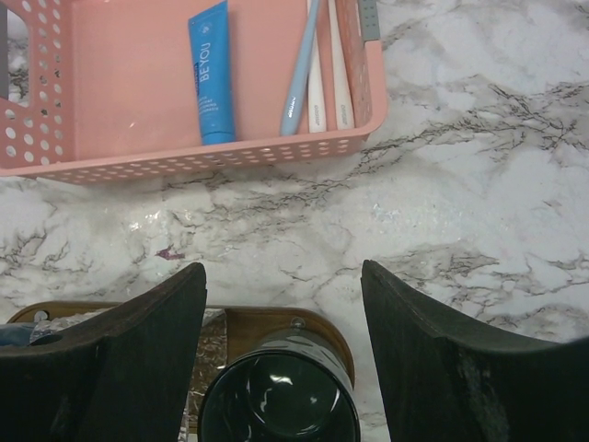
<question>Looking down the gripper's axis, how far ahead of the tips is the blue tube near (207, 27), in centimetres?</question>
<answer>26.4 centimetres more.</answer>
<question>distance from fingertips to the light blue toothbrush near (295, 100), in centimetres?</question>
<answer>20.8 centimetres away.</answer>
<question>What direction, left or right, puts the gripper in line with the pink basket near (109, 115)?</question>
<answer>Should be left.</answer>
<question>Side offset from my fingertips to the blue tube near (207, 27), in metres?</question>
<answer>That's 0.074 metres to the left.</answer>
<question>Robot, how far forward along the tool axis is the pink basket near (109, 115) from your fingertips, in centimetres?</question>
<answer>The pink basket near (109, 115): 22.2 centimetres.</answer>
